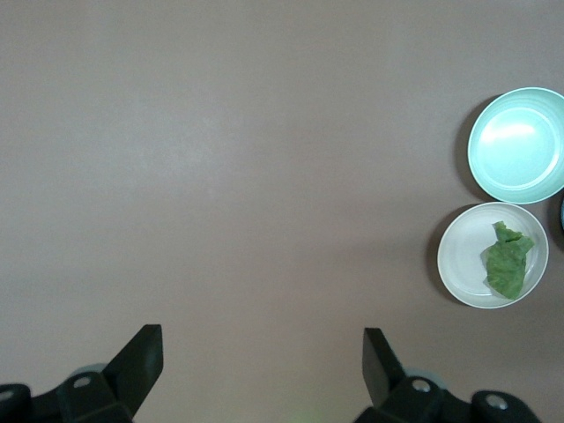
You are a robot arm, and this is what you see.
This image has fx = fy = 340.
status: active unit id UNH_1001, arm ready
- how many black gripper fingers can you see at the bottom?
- there are two black gripper fingers.
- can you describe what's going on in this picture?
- a plain greyish-beige surface is seen from above, mostly empty. on the right there's an empty mint-green plate next to a white plate holding a green leafy piece, with a sliver of something else at the right edge. two black gripper fingers poke in from the bottom.
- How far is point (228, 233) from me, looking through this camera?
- 25.2 in
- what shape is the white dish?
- round
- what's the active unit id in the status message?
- UNH_1001
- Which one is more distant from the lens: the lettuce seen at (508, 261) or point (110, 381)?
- the lettuce seen at (508, 261)
